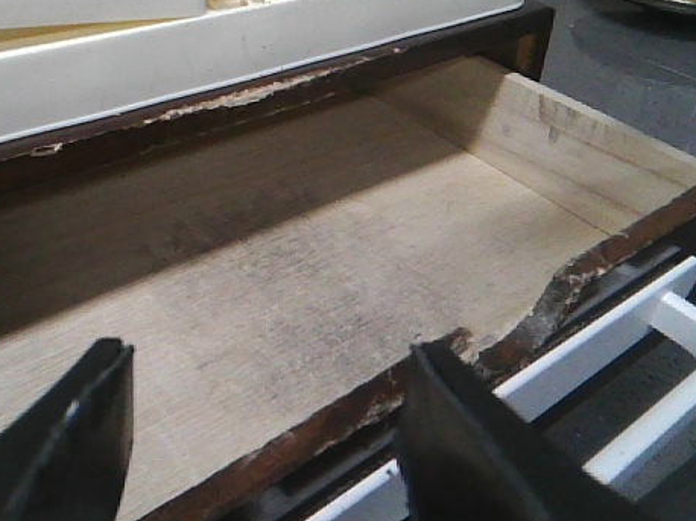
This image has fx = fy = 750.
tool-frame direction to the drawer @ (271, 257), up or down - down
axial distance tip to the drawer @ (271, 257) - 205 millimeters
